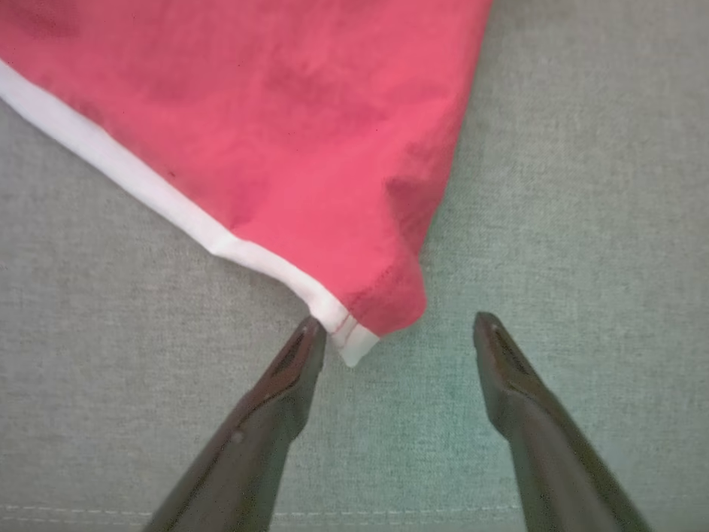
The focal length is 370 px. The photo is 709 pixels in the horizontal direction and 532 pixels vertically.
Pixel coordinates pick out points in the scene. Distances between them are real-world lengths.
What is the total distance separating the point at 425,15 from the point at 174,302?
0.449 feet

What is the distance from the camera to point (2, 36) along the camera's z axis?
15.1cm

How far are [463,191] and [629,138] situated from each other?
0.265ft

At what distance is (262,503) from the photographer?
0.219 ft

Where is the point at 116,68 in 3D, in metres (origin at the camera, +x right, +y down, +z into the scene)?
(-0.087, -0.072, 0.147)

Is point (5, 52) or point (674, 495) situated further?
point (5, 52)

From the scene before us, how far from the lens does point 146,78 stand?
0.482 feet

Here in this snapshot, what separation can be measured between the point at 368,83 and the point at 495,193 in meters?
0.063

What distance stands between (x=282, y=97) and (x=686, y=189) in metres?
0.172

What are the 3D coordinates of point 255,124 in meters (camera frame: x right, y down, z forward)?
(-0.036, -0.052, 0.145)

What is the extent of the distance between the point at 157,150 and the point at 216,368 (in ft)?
0.264

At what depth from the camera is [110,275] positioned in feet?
0.454

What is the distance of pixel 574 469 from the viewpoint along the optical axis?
5.8 centimetres

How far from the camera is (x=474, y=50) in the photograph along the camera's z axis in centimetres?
13.5

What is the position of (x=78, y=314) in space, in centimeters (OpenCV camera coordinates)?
(-9.6, 1.7, 13.6)

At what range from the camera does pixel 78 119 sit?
5.72 inches

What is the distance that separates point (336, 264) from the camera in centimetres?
11.5

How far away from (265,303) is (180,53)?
0.097 m

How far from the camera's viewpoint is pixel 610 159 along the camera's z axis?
14.9 centimetres
